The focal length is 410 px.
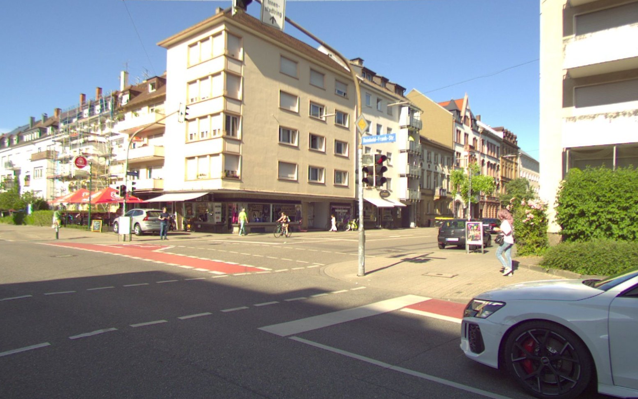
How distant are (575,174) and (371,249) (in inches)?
340

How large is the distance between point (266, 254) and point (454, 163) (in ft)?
168

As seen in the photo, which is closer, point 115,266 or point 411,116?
point 115,266

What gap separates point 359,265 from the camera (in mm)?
13196

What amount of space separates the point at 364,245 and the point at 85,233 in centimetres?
1928

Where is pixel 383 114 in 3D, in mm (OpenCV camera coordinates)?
(7056, -9109, 45348)

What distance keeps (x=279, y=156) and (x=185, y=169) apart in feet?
23.5

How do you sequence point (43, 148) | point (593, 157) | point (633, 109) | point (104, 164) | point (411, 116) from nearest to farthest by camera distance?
point (633, 109), point (593, 157), point (104, 164), point (411, 116), point (43, 148)

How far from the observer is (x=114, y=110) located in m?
40.2

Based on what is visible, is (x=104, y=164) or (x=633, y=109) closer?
(x=633, y=109)

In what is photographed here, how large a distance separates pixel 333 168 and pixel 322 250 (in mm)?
20451

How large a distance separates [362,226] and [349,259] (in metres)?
25.9

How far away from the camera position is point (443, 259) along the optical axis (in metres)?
14.7

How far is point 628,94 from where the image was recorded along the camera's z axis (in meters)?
15.1

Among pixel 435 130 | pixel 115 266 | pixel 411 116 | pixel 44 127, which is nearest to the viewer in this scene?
pixel 115 266

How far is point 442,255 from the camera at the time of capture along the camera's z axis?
16778 mm

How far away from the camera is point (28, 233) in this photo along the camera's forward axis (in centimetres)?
2867

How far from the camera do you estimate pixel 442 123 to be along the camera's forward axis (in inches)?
2441

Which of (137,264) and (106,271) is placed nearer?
(106,271)

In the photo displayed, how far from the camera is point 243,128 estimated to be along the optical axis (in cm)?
2937

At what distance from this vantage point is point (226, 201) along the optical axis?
98.5 feet

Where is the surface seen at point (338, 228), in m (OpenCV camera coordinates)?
(1.77, 2.54, 37.27)

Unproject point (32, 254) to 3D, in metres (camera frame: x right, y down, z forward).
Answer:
(-9.72, 1.83, 13.74)
